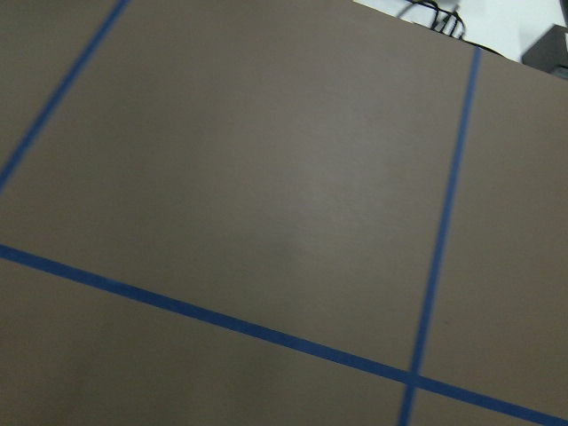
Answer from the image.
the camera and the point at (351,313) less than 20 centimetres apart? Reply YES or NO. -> NO
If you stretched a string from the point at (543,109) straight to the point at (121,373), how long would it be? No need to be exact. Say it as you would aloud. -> Fifty-two centimetres
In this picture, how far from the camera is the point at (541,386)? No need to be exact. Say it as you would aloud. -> Thirty-seven centimetres
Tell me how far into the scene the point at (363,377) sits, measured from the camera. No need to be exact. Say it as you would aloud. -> Thirty-five centimetres
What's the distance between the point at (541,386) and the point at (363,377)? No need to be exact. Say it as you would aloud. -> Seventeen centimetres
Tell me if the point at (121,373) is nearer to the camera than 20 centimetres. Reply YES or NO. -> NO
